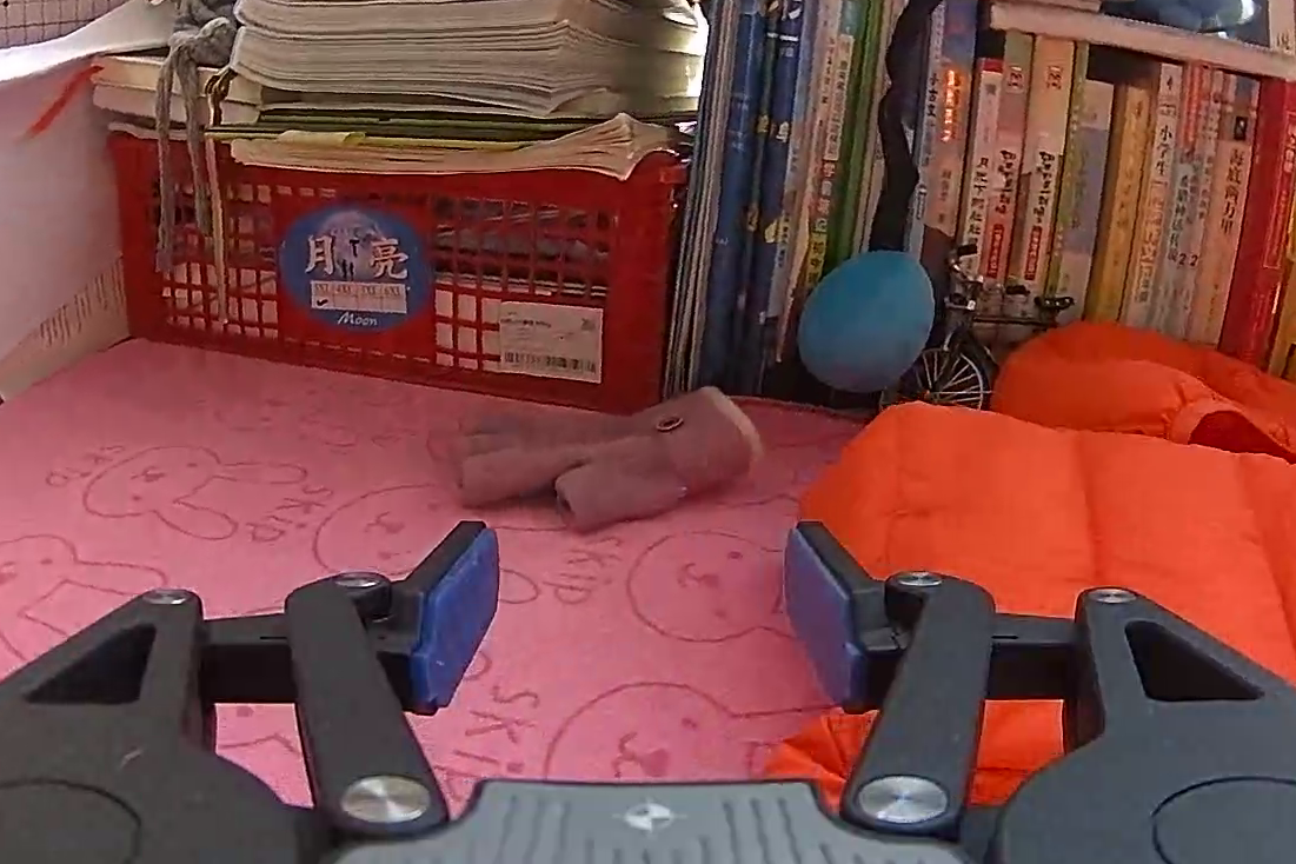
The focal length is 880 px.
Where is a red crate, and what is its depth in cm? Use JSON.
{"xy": [405, 276], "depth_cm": 49.0}
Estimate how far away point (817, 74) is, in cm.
43.1
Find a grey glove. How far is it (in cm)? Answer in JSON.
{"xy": [617, 466], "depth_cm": 37.7}
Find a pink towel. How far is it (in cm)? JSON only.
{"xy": [181, 511], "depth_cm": 34.1}
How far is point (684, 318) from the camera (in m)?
0.47
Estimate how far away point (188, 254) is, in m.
0.51
